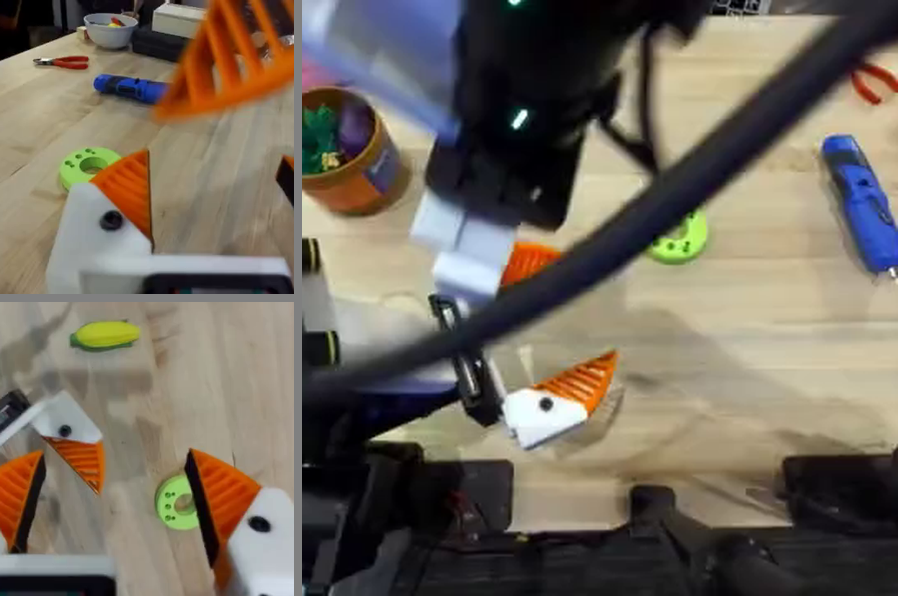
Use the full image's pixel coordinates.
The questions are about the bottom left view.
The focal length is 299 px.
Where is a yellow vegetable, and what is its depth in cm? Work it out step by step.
Pixel: (106, 335)
Endpoints: (69, 338), (140, 333)
Apparent span = √((140 - 69)² + (338 - 333)²) = 71 px
Real span ≈ 9.0 cm
Depth = focal length · real span / apparent span = 299 · 9.0 / 71 = 37.9 cm
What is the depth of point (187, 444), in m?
0.452
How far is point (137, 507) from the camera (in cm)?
46.7
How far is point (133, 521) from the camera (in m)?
0.473
